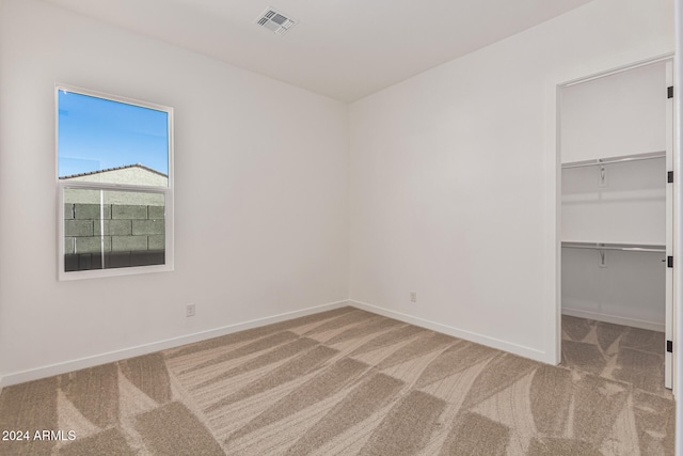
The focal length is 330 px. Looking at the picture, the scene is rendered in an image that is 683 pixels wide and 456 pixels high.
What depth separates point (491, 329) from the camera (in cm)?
318

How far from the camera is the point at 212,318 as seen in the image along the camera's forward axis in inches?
134

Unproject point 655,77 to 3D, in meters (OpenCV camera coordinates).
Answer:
(3.30, -1.58, 3.45)

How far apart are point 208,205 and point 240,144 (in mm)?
765

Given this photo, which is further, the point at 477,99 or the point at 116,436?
the point at 477,99

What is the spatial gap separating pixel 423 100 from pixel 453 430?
3.22 metres

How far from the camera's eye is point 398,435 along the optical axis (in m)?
1.85

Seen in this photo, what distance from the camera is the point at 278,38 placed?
303 centimetres

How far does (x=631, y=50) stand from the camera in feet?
7.77

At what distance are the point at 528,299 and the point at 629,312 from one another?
1854 mm

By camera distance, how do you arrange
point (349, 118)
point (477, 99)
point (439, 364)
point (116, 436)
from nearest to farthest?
point (116, 436) < point (439, 364) < point (477, 99) < point (349, 118)

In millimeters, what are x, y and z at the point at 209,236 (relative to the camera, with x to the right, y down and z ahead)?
(-1359, 88, 3385)

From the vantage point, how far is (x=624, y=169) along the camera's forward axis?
12.3ft

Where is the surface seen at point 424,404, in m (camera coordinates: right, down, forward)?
(0.55, 1.16, 2.16)

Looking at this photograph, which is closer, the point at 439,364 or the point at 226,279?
the point at 439,364

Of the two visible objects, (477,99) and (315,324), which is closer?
(477,99)

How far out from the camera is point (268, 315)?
3.84 metres

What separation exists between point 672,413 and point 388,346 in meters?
1.96

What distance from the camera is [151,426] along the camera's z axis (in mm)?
1921

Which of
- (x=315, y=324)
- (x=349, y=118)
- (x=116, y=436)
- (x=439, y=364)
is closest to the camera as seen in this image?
(x=116, y=436)

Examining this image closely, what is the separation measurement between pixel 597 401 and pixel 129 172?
13.1 feet

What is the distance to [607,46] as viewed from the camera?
97.4 inches

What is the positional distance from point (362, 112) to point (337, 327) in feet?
9.31
